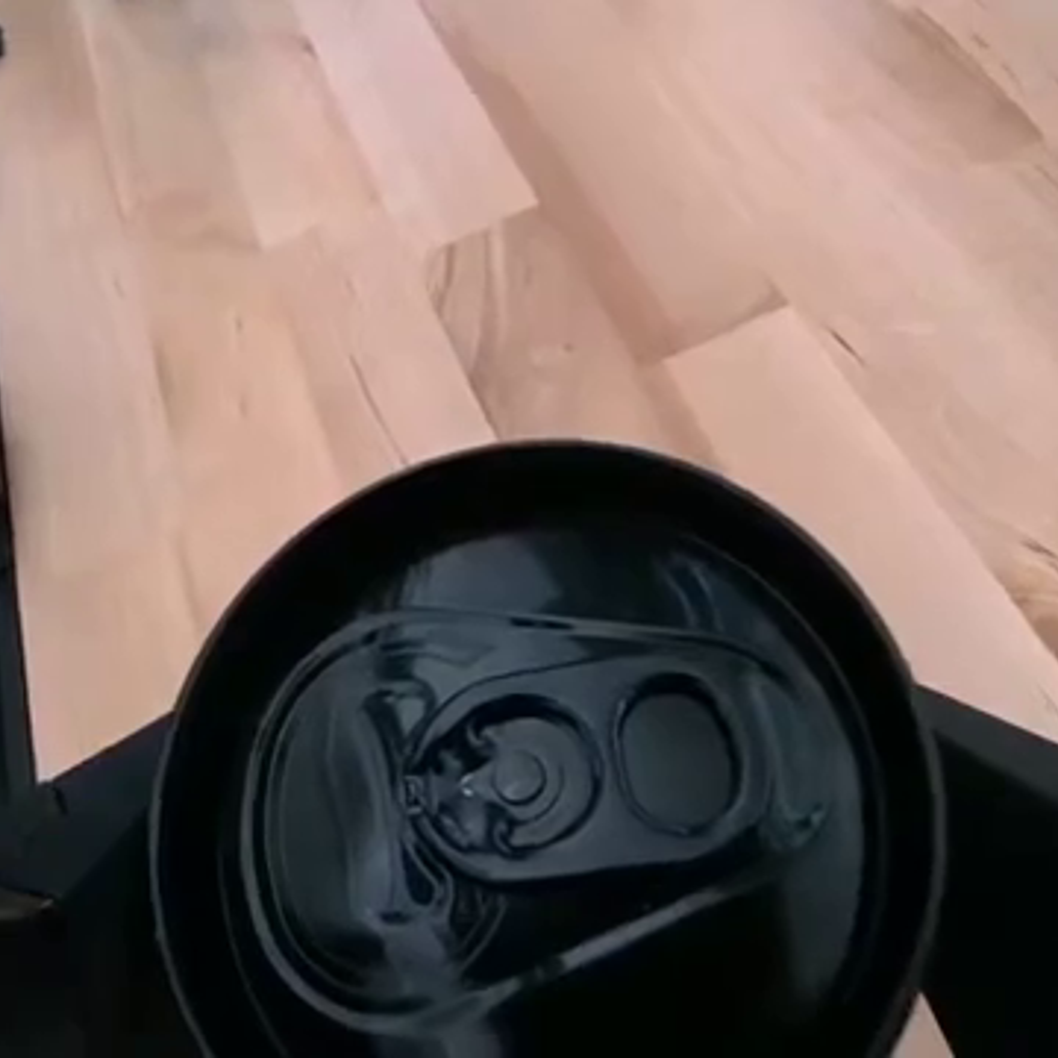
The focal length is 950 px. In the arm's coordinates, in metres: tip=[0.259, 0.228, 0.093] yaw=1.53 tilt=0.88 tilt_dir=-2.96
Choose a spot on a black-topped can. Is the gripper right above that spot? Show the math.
Black-topped can: at (548, 747)
Where the gripper would land: (570, 695)
Gap right in the picture ≈ 0.003 m
Gap up in the picture ≈ -0.013 m
Picture right, in the arm's axes = (cos(yaw), sin(yaw)) = (cos(1.53), sin(1.53)) = (0.041, 0.999)
Picture up, in the arm's axes = (-sin(yaw), cos(yaw)) = (-0.999, 0.041)
Move = gap right · picture right + gap up · picture up = 0.003 · (0.041, 0.999) + (-0.013) · (-0.999, 0.041) = (0.013, 0.002) m
Target = tip + move = (0.259, 0.228) + (0.013, 0.002) = (0.272, 0.230) m
Length of the move = √(0.013² + 0.002²) = 0.013 m
Lined up (within 0.02 m)? 0.013 < 0.02, so yes
